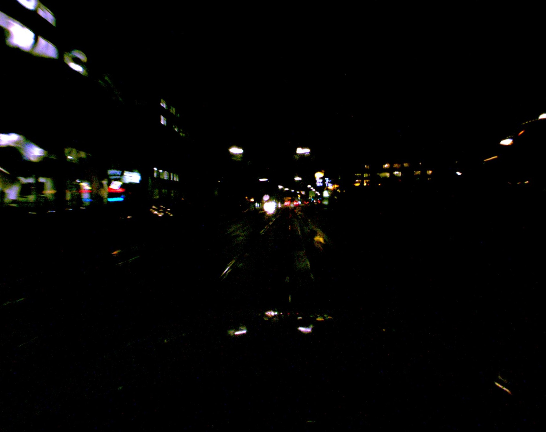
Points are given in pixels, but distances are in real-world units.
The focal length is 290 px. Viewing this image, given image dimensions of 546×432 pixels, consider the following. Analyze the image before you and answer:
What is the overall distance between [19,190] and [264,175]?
22.7m

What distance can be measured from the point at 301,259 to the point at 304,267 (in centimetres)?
64

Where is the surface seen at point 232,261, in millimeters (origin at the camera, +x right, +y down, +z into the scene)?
(-997, 1206, 7824)

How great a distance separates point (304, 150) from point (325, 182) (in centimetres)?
3268

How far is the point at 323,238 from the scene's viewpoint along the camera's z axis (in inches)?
481

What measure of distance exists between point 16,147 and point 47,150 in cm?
391

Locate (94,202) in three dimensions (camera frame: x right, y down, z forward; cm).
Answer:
(-1923, -148, 3262)

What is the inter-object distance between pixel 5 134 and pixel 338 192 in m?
35.3

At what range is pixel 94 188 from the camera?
3245 cm

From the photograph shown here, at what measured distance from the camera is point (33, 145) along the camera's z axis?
82.9 feet

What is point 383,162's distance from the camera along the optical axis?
28726mm

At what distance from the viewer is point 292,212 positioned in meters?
53.1

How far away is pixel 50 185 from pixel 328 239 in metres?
27.8

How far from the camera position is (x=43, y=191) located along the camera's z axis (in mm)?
26084

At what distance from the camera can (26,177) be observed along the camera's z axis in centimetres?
2444

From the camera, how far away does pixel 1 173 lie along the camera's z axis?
2230 cm

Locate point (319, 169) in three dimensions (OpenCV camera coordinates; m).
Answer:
(10.63, -9.58, 59.79)

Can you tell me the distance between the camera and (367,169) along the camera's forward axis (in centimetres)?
3028
